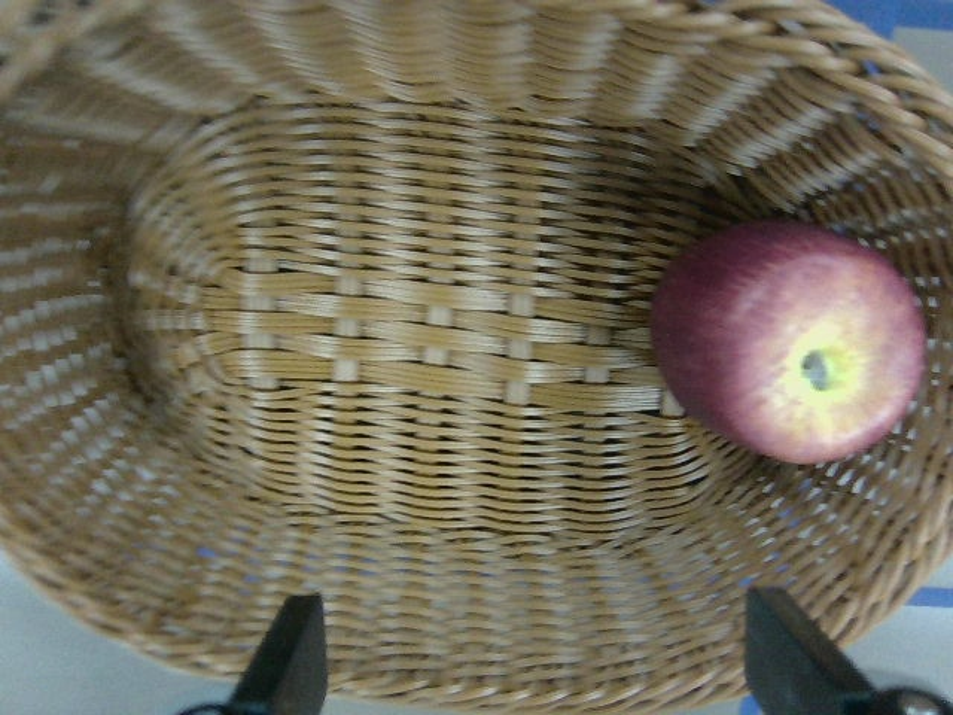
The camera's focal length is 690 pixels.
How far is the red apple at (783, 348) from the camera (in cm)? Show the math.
Real size ≈ 6.8 cm
Edge pixels: (742, 443), (833, 233)
Apparent size = √((833 - 742)² + (443 - 233)²) = 229 px
Depth = focal length × real size / apparent size = 690 × 6.8 / 229 = 20.5 cm
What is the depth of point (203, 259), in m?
0.257
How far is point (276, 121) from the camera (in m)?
0.243
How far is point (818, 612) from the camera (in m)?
0.250
